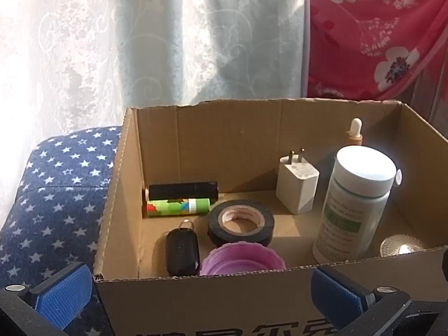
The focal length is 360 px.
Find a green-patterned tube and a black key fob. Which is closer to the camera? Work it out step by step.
Green-patterned tube: pixel (175, 206), depth ≈ 36.3 cm
Black key fob: pixel (182, 251), depth ≈ 31.4 cm
Compare the depths: 31.4 < 36.3
Closer to the camera: black key fob
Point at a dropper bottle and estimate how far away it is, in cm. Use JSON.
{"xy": [355, 131], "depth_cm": 34.2}
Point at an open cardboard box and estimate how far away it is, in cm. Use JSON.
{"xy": [238, 308], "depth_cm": 19.0}
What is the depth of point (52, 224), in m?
0.36
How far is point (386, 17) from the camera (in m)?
1.08
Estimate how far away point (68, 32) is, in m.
0.50
